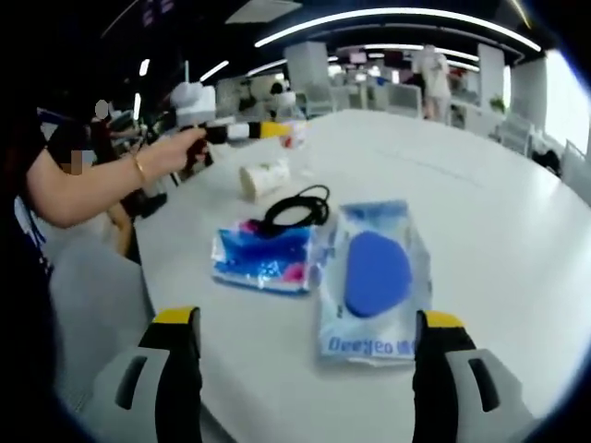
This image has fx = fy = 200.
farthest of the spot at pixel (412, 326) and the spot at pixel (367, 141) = the spot at pixel (367, 141)
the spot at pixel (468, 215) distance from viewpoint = 247 mm
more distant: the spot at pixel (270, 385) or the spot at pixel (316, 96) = the spot at pixel (316, 96)
